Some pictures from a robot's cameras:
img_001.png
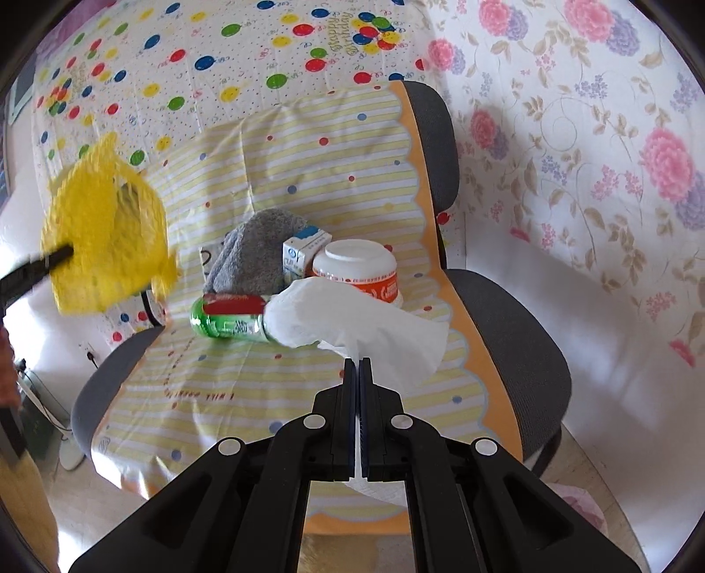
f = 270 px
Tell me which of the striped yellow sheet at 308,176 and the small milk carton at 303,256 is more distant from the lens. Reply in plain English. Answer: Comparing the striped yellow sheet at 308,176 with the small milk carton at 303,256, the object at greater depth is the striped yellow sheet.
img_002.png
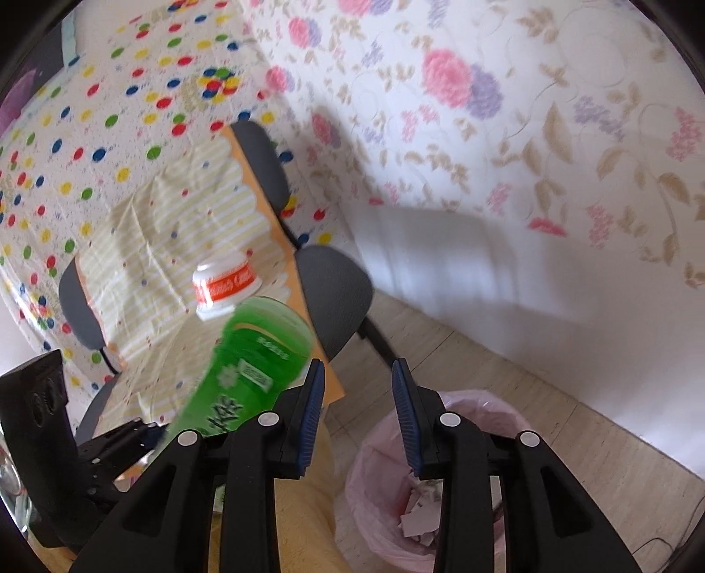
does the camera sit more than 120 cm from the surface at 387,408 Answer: No.
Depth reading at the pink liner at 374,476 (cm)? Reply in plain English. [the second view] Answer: The image puts the pink liner at 374,476 at a depth of 35.4 cm.
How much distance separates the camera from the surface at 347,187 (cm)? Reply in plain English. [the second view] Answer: From where the picture was taken, the surface at 347,187 is about 82.0 cm away.
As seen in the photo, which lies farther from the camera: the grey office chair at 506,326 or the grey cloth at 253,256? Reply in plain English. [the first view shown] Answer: Depth comparison of the grey office chair at 506,326 and the grey cloth at 253,256: the farther is the grey cloth.
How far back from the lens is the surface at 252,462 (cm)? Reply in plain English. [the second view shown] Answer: From the lens, the surface at 252,462 is about 5.6 cm away.
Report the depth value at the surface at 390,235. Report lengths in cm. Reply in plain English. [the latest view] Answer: The camera depth at the surface at 390,235 is 80.9 cm.
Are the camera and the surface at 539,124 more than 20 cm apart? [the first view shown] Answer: Yes.
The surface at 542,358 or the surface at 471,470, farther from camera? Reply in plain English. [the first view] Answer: Measured from the camera, the farther of the surface at 542,358 and the surface at 471,470 is the surface at 542,358.
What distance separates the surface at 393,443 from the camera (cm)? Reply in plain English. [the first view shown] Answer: The surface at 393,443 lies at roughly 7.2 cm from the camera.
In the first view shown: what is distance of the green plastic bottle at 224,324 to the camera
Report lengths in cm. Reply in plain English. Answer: The image puts the green plastic bottle at 224,324 at a depth of 34.9 cm.
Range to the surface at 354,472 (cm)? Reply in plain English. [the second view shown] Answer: The camera depth at the surface at 354,472 is 33.0 cm.
